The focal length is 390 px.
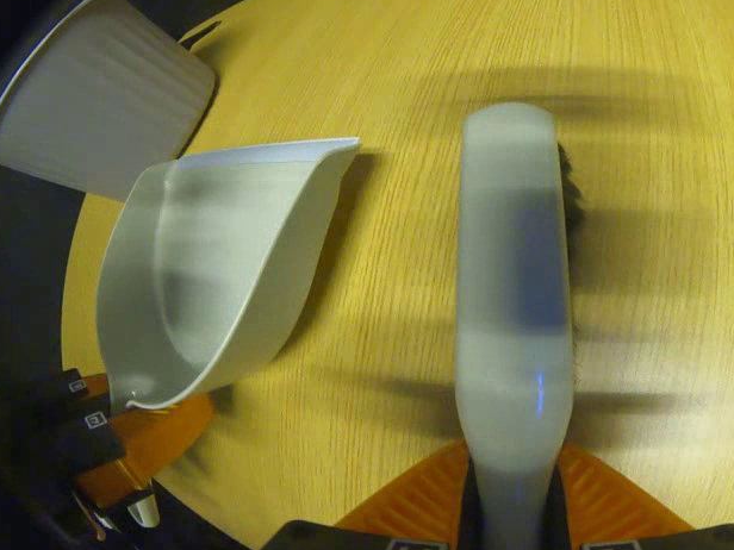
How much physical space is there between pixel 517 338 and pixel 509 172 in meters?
0.06

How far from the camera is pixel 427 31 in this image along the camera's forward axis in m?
0.19

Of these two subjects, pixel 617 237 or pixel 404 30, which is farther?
pixel 404 30

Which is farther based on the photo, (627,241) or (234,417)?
(234,417)

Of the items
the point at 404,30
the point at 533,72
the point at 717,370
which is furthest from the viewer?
the point at 404,30

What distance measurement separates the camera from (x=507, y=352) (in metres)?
0.10

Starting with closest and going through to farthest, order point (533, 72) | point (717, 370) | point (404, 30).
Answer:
point (717, 370), point (533, 72), point (404, 30)

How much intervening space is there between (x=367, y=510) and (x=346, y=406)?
3.26 inches

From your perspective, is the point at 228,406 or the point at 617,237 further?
the point at 228,406

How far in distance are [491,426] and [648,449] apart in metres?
0.07

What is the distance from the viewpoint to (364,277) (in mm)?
177

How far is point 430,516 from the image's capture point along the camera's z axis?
0.09 m

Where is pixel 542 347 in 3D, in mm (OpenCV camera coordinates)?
(49, 24, 98)

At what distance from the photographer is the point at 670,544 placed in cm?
4.2

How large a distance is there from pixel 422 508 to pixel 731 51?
27.9 centimetres

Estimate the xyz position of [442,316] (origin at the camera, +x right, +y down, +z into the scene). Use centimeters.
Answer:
(3.1, 2.0, 15.6)

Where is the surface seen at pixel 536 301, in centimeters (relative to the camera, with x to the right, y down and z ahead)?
(4.9, 0.9, 10.2)

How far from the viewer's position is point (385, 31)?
206 mm

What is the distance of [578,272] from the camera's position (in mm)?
129

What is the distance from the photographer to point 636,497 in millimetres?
72

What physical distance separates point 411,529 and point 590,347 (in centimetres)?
10.0

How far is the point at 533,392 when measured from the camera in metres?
0.10

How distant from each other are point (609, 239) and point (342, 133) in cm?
15.2
